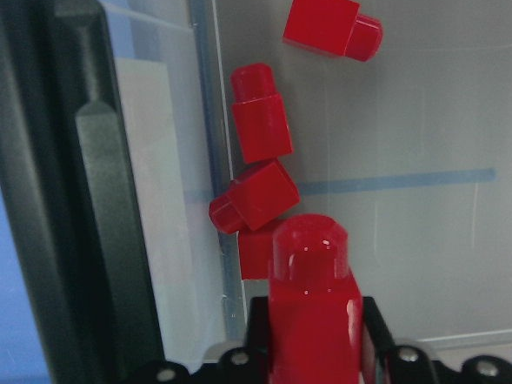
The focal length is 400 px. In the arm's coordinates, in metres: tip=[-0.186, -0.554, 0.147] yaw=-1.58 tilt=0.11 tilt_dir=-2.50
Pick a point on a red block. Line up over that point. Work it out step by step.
Red block: at (309, 306)
Spot straight below the gripper: (311, 321)
Error right in the image ≈ -0.003 m
Error up in the image ≈ 0.018 m
Image right, in the arm's axes = (cos(yaw), sin(yaw)) = (cos(-1.58), sin(-1.58)) = (-0.009, -1.000)
Image up, in the arm's axes = (-sin(yaw), cos(yaw)) = (1.000, -0.009)
Move = error right · image right + error up · image up = -0.003 · (-0.009, -1.000) + 0.018 · (1.000, -0.009) = (0.018, 0.003) m
New position = tip + move = (-0.186, -0.554) + (0.018, 0.003) = (-0.168, -0.551) m
Distance to move = √(0.018² + 0.003²) = 0.018 m
Lined up before the move (within 0.02 m)? 0.018 < 0.02, so yes
